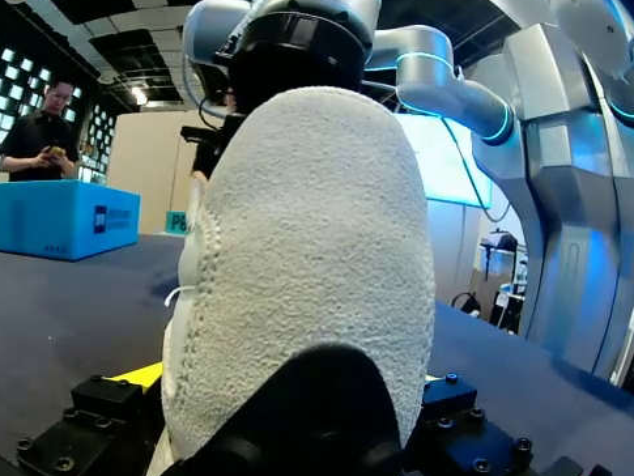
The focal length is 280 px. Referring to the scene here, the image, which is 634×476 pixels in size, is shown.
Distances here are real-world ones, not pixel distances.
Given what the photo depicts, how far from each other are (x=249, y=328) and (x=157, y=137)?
9.273ft

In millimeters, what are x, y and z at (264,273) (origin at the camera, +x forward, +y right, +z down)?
(62, -12, 8)

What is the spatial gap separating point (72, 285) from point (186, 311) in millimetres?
308

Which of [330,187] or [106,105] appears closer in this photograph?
[330,187]

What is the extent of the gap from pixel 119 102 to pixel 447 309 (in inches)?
273.27

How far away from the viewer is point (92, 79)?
3.905 m

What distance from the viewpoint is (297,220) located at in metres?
0.066

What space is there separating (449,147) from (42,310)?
2.313m

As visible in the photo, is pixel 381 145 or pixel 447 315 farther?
pixel 447 315

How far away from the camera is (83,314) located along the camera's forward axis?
0.172 meters

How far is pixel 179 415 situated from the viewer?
0.054 meters

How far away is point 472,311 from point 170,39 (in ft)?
18.607

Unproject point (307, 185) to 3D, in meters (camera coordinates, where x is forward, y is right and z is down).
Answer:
(0.069, -0.002, -0.013)

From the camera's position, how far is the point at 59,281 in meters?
0.228

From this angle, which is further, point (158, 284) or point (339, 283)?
point (158, 284)

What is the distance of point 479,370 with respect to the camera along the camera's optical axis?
0.627 ft

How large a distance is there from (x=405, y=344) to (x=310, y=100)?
0.236 feet

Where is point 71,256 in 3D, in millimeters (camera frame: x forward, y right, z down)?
(328, -409, 24)

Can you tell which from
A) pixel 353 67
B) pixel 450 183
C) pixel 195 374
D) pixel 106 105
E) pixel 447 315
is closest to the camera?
pixel 195 374

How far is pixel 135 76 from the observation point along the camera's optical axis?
4.376 meters

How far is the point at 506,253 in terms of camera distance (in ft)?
7.802

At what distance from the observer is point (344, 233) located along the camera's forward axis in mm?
66

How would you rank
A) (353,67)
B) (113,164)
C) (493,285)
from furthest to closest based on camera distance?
(493,285)
(113,164)
(353,67)
